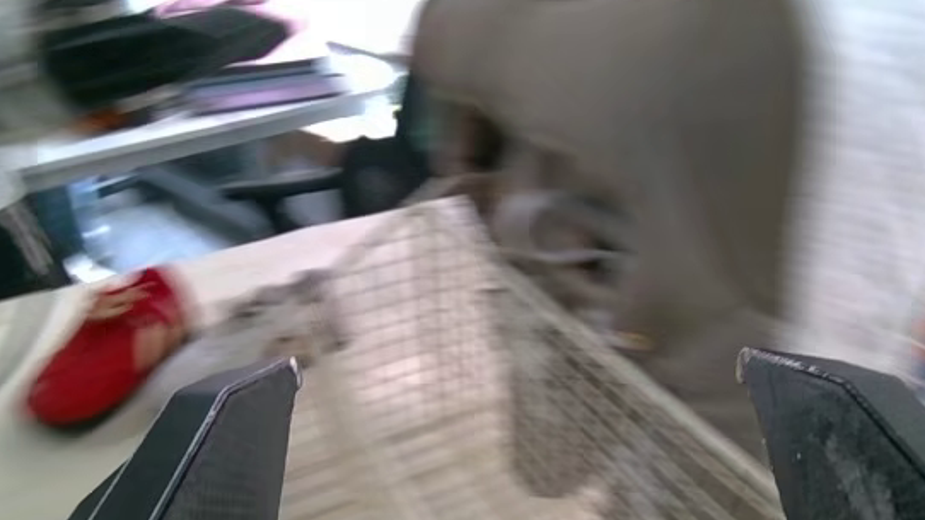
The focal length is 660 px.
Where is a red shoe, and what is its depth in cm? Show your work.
Position in the image: (135, 326)
Opposite edges: (40, 422), (171, 285)
Span in pixels = sqrt((171 - 40)^2 + (422 - 285)^2) = 190 px
True span: about 14.4 cm
Distance = focal length * true span / span in pixels = 660 * 14.4 / 190 = 50.0 cm
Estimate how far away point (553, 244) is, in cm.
20.9
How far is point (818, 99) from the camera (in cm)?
14.1
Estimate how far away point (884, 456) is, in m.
0.07
